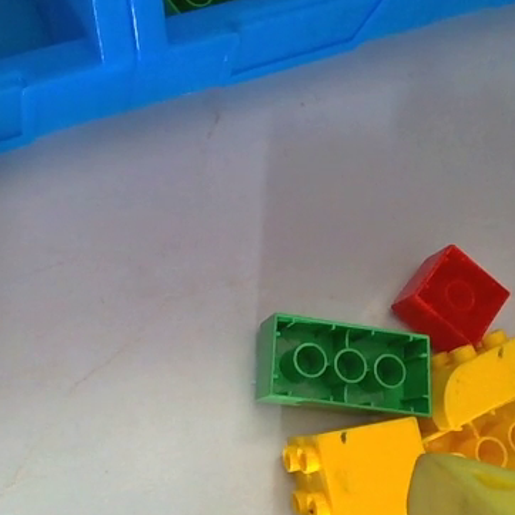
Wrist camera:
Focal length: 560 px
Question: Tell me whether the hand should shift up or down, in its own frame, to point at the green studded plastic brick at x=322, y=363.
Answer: down

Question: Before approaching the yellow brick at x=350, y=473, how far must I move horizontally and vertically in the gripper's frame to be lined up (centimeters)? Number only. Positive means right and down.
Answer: [5.5, 7.0]

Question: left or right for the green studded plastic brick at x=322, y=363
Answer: right

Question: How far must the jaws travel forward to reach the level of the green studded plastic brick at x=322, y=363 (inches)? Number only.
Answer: 4.3

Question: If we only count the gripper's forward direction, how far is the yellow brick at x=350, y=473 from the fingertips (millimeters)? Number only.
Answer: 73

